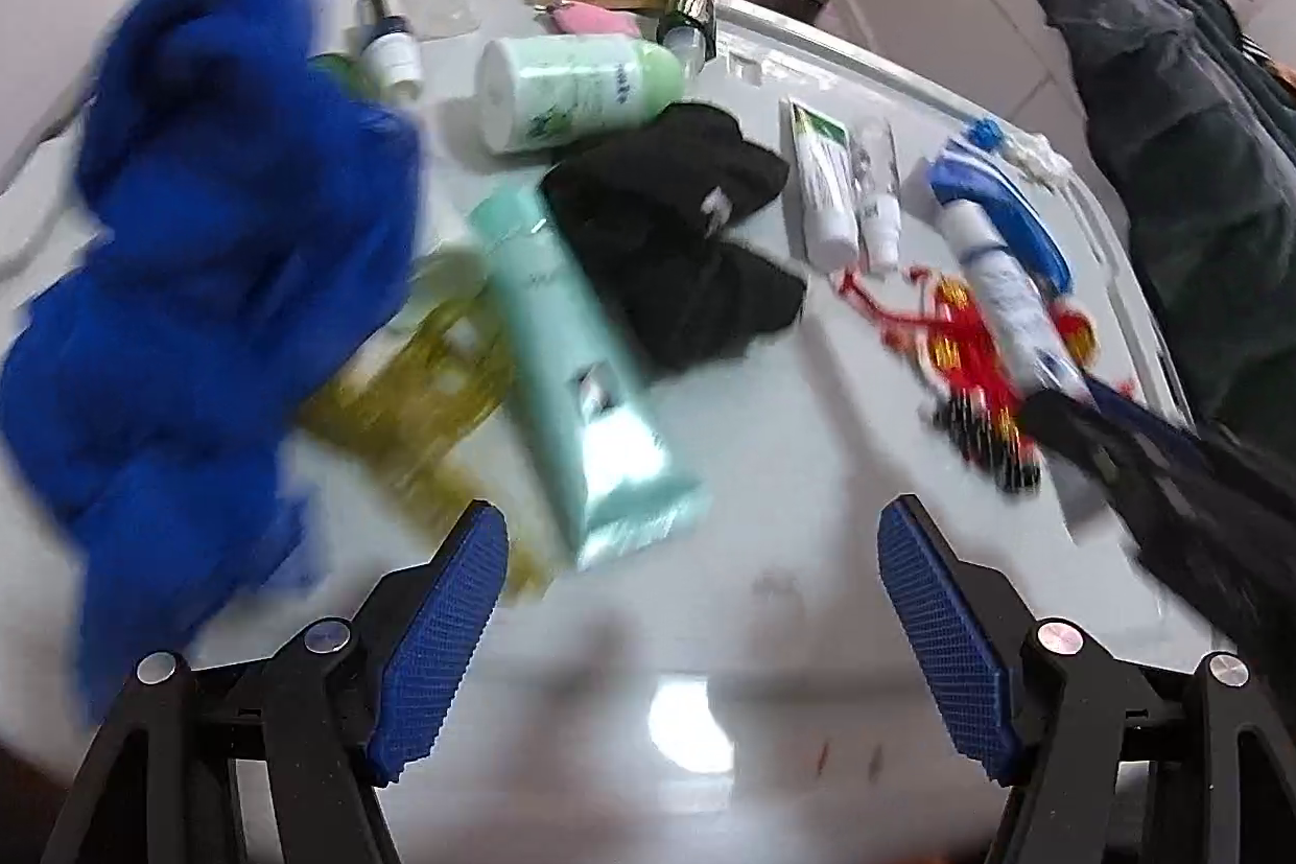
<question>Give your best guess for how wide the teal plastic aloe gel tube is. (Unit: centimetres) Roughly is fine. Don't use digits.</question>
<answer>Four centimetres.</answer>
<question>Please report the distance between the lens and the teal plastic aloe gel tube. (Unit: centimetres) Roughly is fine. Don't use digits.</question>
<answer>Eighteen centimetres.</answer>
